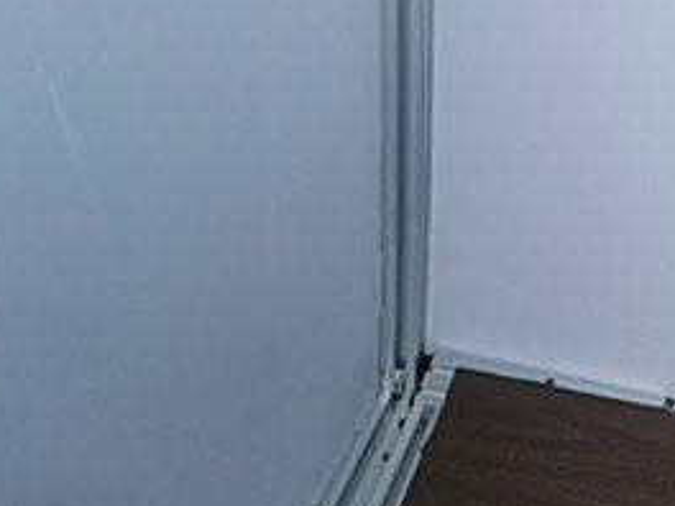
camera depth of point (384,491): 56.0 centimeters
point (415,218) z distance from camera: 64.8 centimeters
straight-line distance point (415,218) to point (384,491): 20.7 centimeters
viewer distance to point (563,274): 64.3 centimeters
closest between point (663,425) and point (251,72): Point (251,72)
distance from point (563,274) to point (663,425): 13.8 centimeters
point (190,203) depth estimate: 35.9 centimeters
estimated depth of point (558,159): 60.5 centimeters
